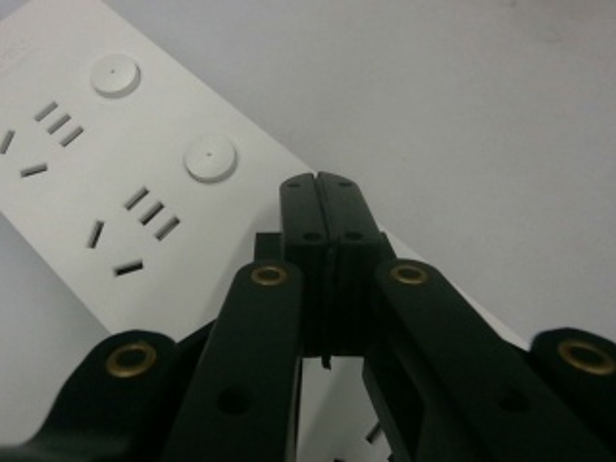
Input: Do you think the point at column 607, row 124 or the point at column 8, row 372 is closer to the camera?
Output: The point at column 8, row 372
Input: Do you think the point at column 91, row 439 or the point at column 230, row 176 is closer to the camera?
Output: The point at column 91, row 439
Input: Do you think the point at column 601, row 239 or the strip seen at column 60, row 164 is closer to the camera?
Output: The strip seen at column 60, row 164
